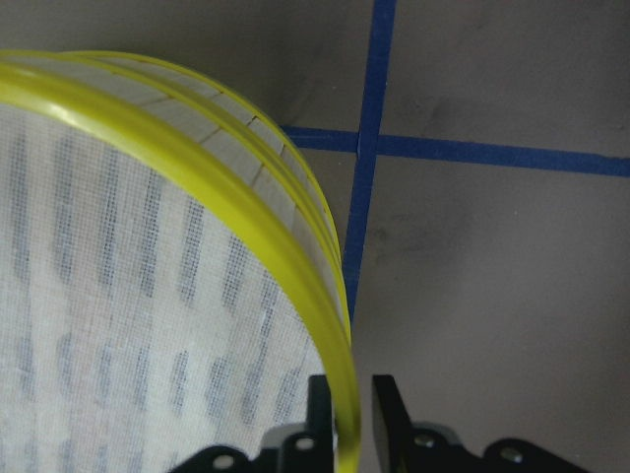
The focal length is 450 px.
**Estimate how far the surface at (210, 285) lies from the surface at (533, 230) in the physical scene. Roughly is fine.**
17 centimeters

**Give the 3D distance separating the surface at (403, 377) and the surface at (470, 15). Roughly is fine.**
20 centimeters

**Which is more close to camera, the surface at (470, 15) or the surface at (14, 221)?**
the surface at (14, 221)

